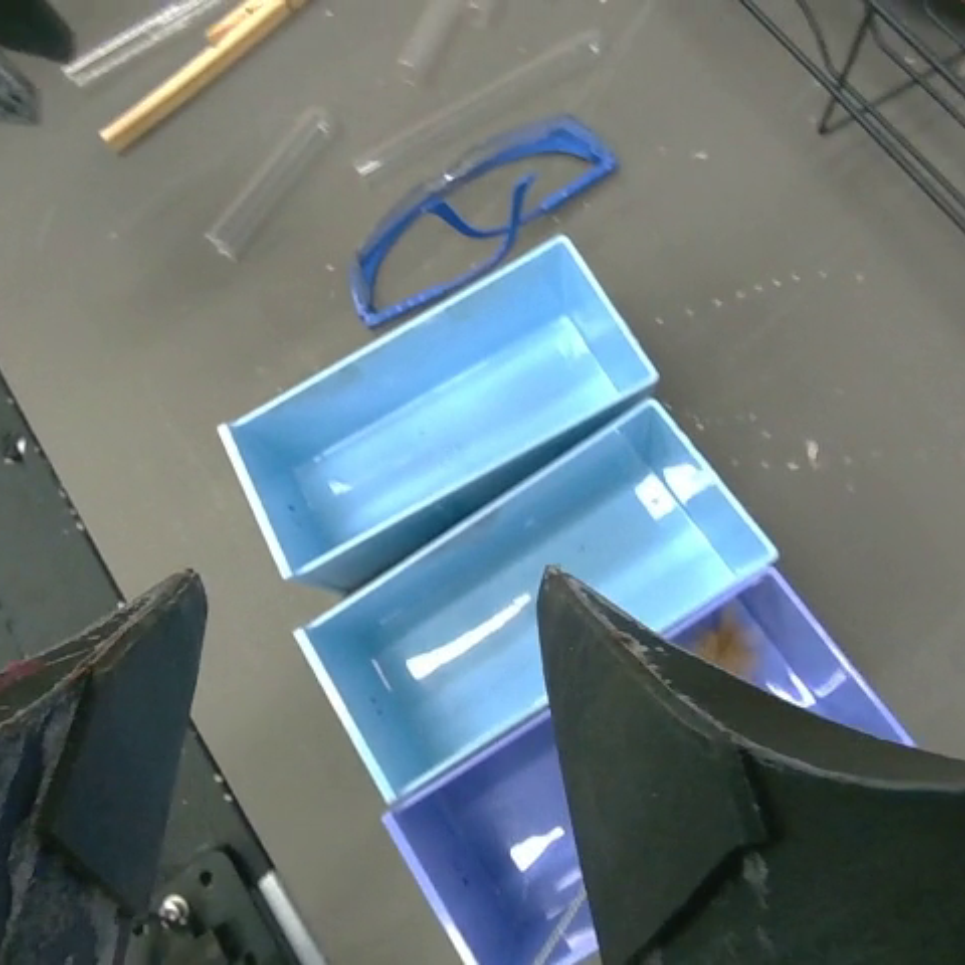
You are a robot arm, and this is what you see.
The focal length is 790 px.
[request] If only the right half of the picture were kept, would the wooden test-tube clamp at x=210, y=65 be cropped out?
A: no
B: yes
[reply] B
[request] To move the wooden test-tube clamp at x=210, y=65 away from the middle of the image, do I slide it left or right?
A: right
B: left
[reply] B
